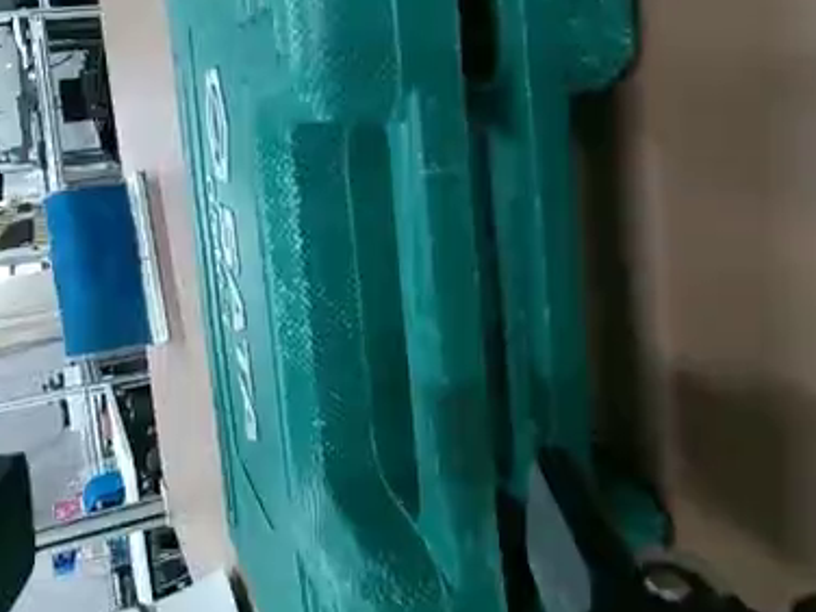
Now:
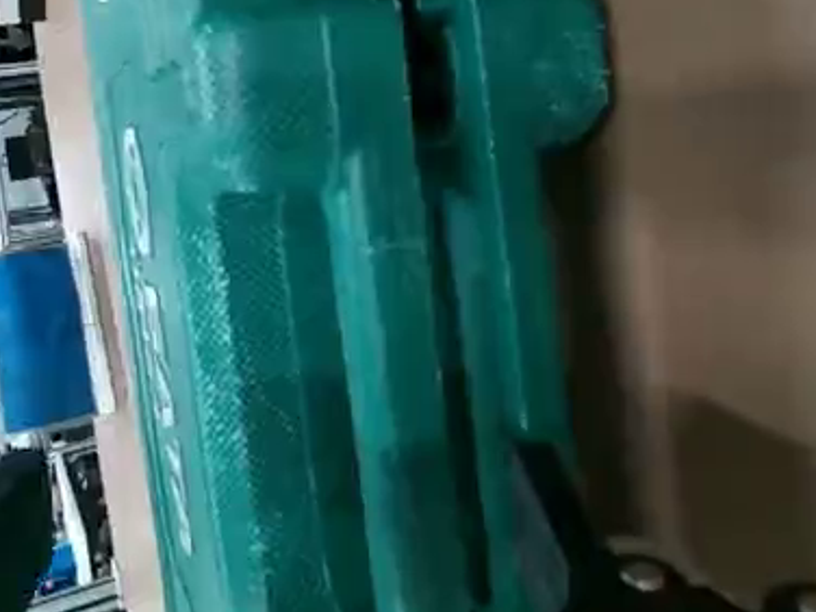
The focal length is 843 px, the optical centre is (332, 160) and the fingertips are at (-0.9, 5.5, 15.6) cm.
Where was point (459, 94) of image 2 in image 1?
[503, 45]
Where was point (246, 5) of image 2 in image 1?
out of view
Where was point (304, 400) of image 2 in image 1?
[362, 301]
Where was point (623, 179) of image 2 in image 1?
[643, 122]
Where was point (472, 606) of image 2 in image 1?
[497, 480]
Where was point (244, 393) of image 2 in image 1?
[310, 295]
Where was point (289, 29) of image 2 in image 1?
out of view
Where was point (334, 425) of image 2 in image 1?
[387, 321]
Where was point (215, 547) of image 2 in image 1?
[281, 426]
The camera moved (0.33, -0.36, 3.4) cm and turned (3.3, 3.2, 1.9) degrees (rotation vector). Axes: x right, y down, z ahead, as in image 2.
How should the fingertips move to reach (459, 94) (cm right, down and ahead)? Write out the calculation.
Match in image 1: (503, 45)
Lens distortion: small
Corrected for the turn = (503, 45) rotated by (-3.3, -3.2, -1.9) degrees = (451, 90)
Disparity in x = 451 - 459 = -8 px, too small to triangulate
Depth ≈ 16.5 cm
Right of the camera = (x - centre x) * depth / focal length = (459 - 332) * 16.5 / 843 = 2.5 cm
Down from the camera = (y - centre y) * depth / focal length = (94 - 160) * 16.5 / 843 = -1.3 cm
From the fingertips = (right, down, depth) - fingertips = (2.5, -1.3, 16.5) - (-0.9, 5.5, 15.6) = (3.4, -6.8, 0.9) cm
Would closing now pinch that exact spot? no
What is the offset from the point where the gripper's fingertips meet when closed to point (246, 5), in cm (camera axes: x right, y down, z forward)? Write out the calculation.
Match in image 1: out of view, so can't triangulate
Depth ≈ 15.7 cm
Right of the camera = (x - centre x) * depth / focal length = (246 - 332) * 15.7 / 843 = -1.6 cm
Down from the camera = (y - centre y) * depth / focal length = (5 - 160) * 15.7 / 843 = -2.9 cm
From the fingertips = (right, down, depth) - fingertips = (-1.6, -2.9, 15.7) - (-0.9, 5.5, 15.6) = (-0.7, -8.4, 0.1) cm
Would closing now pinch that exact spot? no
